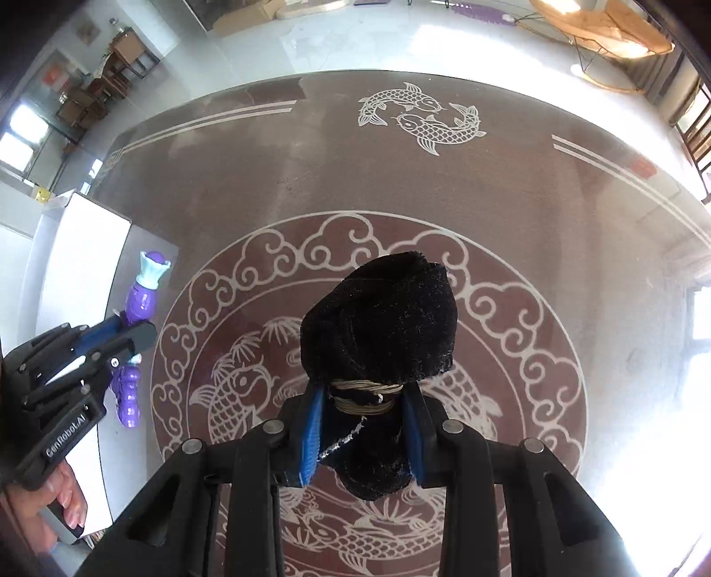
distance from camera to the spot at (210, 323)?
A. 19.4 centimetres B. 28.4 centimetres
A

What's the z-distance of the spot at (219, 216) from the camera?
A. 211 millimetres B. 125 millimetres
A

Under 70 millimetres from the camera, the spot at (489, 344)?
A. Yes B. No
B

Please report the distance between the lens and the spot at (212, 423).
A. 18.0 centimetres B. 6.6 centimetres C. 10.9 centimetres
A

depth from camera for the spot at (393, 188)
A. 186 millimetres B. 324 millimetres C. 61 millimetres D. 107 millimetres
A

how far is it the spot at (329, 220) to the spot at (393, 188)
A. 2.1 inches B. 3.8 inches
A

